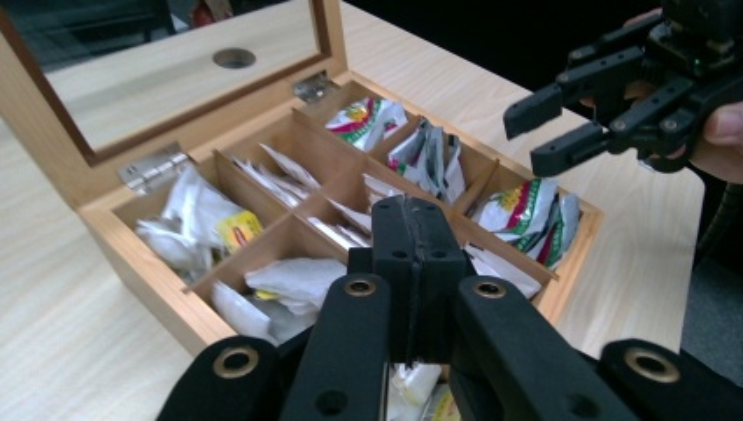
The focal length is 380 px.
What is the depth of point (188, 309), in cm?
17.3
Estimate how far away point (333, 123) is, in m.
0.307
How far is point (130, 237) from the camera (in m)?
0.193
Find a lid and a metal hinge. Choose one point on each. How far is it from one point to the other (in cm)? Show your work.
Lid: at (102, 107), depth ≈ 20.1 cm
Metal hinge: at (153, 171), depth ≈ 22.4 cm
Offset in the image plane ≈ 3.4 cm
Depth offset = 22.4 − 20.1 = 2.3 cm
Total distance = √(offset in the image plane² + depth offset²) = √(3.4² + 2.3²) = 4.1 cm
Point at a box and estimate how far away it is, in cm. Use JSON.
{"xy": [244, 83], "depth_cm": 26.5}
